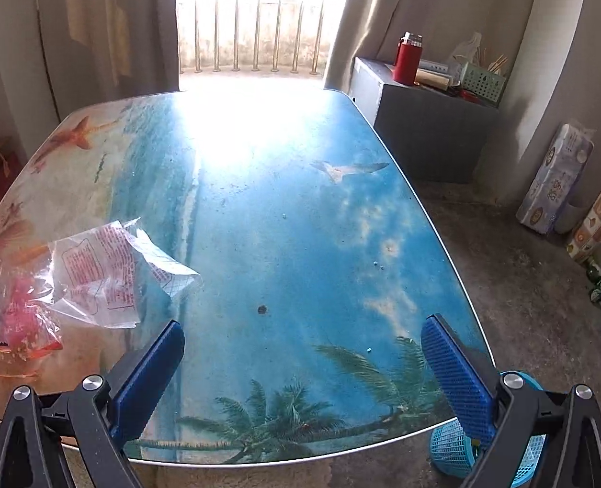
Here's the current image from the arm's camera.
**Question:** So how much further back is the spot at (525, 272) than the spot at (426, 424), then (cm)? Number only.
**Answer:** 73.9

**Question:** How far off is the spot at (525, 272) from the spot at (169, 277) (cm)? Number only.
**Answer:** 121.9

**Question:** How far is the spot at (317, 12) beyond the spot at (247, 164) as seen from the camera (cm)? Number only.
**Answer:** 132.0

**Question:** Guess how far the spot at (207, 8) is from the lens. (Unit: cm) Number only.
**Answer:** 159.1

